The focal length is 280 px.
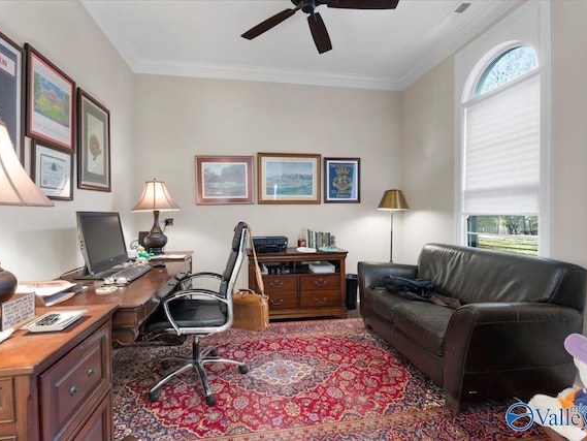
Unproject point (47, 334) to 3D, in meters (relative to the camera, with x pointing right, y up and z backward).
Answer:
(-0.80, -0.37, -0.87)

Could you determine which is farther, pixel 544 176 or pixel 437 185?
pixel 437 185

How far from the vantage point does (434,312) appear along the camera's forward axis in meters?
2.07

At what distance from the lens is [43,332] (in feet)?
2.86

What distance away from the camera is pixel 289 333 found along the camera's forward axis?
279 centimetres

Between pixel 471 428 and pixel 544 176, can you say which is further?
pixel 544 176

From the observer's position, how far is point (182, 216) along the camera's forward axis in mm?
3329

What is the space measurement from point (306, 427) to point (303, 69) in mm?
3563

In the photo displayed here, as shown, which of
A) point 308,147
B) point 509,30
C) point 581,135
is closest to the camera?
point 581,135

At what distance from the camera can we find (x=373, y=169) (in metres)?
3.84

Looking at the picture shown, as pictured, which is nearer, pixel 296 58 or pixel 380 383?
pixel 380 383

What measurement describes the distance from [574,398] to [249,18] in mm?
3306

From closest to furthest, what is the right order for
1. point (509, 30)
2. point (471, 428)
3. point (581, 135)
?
1. point (471, 428)
2. point (581, 135)
3. point (509, 30)

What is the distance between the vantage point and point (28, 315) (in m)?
0.96

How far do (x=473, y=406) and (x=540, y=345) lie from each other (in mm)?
542

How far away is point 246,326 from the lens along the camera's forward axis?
7.18 feet

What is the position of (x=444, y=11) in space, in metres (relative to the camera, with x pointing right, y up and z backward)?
(1.32, 1.83, -2.50)

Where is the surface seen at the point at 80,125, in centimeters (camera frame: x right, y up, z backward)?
(-160, 71, -202)

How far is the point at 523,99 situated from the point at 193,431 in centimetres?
331

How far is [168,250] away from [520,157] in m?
3.58

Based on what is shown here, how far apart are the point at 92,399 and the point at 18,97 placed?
1.56 metres

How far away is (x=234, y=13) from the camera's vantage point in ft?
7.91

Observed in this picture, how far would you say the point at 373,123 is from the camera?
382 centimetres
